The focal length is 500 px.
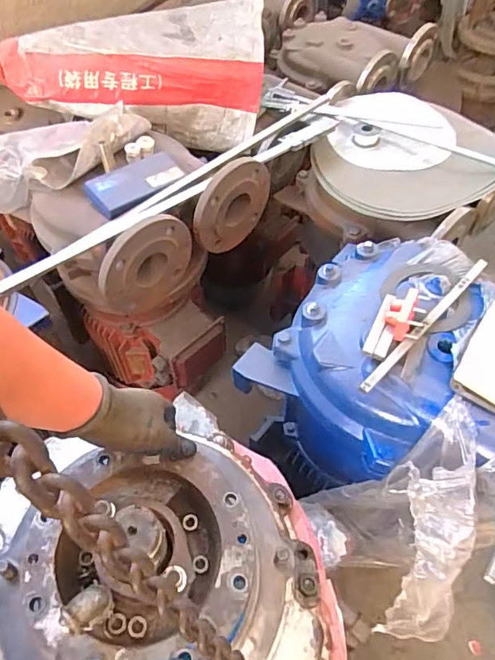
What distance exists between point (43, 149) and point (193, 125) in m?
0.321

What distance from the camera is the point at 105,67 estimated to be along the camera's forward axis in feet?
2.965

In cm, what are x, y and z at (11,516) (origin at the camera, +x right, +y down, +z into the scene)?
(-30.1, 23.6, 62.6)

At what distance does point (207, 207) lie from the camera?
818mm

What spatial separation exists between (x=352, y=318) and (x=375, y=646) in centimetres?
81.7

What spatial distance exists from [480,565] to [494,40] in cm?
204.1

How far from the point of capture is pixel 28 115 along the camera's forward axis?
1081 millimetres

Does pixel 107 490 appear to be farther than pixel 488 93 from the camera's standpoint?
No

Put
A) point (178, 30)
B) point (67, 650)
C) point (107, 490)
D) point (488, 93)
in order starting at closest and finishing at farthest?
point (67, 650) < point (107, 490) < point (178, 30) < point (488, 93)

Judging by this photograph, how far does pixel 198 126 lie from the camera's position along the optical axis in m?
1.017

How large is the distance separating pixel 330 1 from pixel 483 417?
2.051 meters

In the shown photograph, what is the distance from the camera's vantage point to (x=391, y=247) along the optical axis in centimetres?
81.0

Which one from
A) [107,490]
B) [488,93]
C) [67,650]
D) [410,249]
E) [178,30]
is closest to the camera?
[67,650]

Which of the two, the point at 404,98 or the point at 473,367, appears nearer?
the point at 473,367

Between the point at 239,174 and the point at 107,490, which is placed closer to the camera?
the point at 107,490

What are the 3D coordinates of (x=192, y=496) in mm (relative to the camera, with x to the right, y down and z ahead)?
(-67, 200, 603)

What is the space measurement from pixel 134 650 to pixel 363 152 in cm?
92.0

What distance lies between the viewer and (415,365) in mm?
644

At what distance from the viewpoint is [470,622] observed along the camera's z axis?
3.748ft

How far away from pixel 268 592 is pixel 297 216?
95.3 cm

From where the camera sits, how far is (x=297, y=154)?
3.389ft

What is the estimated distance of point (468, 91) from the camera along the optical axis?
2087mm

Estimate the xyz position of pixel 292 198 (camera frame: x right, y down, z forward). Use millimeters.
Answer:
(96, -289, 1079)
